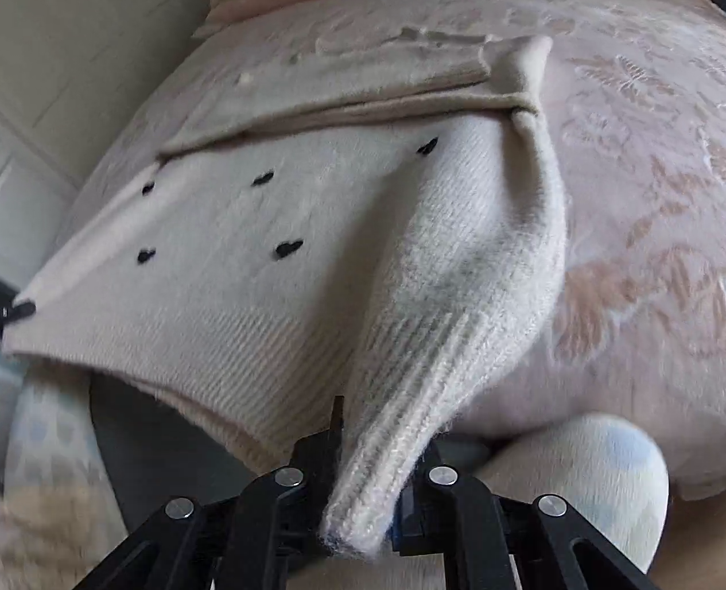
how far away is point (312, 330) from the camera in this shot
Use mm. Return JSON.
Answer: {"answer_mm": 170}
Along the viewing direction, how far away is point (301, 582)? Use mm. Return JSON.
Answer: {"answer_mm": 169}
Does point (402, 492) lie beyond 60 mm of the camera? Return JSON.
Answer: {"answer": true}
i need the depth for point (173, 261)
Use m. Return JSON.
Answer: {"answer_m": 0.249}
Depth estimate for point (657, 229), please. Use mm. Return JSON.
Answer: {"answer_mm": 193}
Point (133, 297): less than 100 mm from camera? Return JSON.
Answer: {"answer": false}
